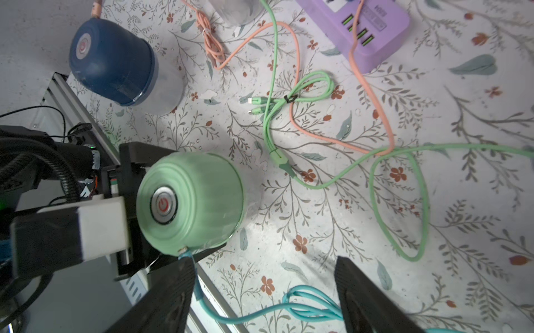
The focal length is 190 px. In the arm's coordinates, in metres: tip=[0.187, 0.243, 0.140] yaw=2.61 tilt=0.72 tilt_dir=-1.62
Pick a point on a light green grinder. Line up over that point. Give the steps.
Light green grinder: pixel (192, 191)
Going straight down, the gripper lands at: (308, 229)
Error right in the image ≈ -0.059 m
Error up in the image ≈ 0.037 m
Image right, in the arm's axes = (cos(yaw), sin(yaw)) = (cos(2.61), sin(2.61)) = (-0.862, 0.507)
Image up, in the arm's axes = (-sin(yaw), cos(yaw)) = (-0.507, -0.862)
Move = error right × image right + error up × image up = -0.059 × (-0.862, 0.507) + 0.037 × (-0.507, -0.862) = (0.032, -0.062) m
New position = tip + move = (0.187, 0.243) + (0.032, -0.062) = (0.219, 0.181) m
Length of the move = √(0.032² + (-0.062)²) = 0.070 m
Lined up before the move (within 0.02 m)? 0.070 ≥ 0.02, so no
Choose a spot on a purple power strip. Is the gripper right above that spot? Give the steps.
Purple power strip: pixel (382, 27)
Going straight down, the gripper lands at: (308, 229)
Error right in the image ≈ 0.083 m
Error up in the image ≈ 0.184 m
Image right, in the arm's axes = (cos(yaw), sin(yaw)) = (cos(2.61), sin(2.61)) = (-0.862, 0.507)
Image up, in the arm's axes = (-sin(yaw), cos(yaw)) = (-0.507, -0.862)
Move = error right × image right + error up × image up = 0.083 × (-0.862, 0.507) + 0.184 × (-0.507, -0.862) = (-0.165, -0.117) m
New position = tip + move = (0.187, 0.243) + (-0.165, -0.117) = (0.022, 0.126) m
Length of the move = √((-0.165)² + (-0.117)²) = 0.202 m
Lined up (within 0.02 m)? 0.202 ≥ 0.02, so no
